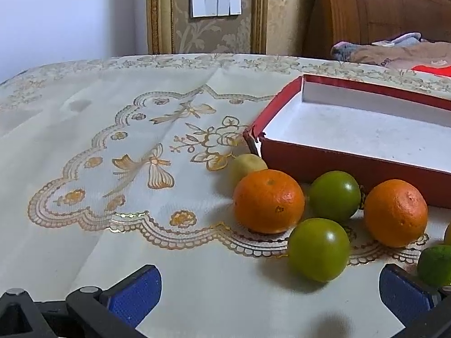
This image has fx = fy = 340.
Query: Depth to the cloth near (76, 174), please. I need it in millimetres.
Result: 256 millimetres.
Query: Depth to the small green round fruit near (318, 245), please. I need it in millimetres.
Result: 172 millimetres.
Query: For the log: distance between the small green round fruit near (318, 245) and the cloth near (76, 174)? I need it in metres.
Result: 0.213 metres.
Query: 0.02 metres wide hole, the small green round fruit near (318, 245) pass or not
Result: No.
